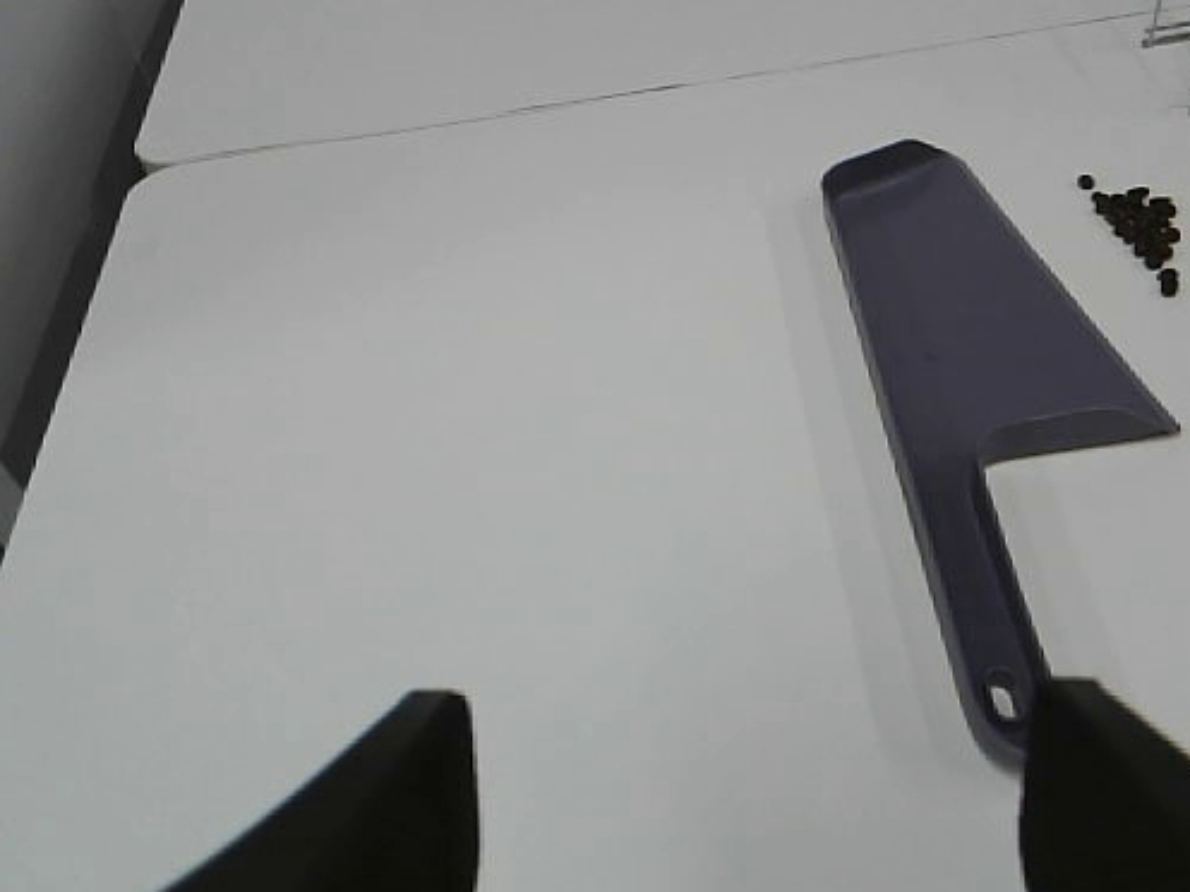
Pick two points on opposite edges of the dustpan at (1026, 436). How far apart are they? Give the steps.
True span ≈ 10.6 cm
Endpoints: (898, 472), (1155, 400)
Span in the image = √((1155 - 898)² + (472 - 400)²) = 267 px
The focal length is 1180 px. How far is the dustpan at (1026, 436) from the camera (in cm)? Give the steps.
Depth = focal length · true span / span in the image = 1180 · 10.6 / 267 = 46.8 cm
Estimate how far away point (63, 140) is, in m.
0.716
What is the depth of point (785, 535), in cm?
44.0
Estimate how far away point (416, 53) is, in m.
0.676
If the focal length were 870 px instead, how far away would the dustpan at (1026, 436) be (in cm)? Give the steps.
Depth = focal length · true span / span in the image = 870 · 10.6 / 267 = 34.5 cm
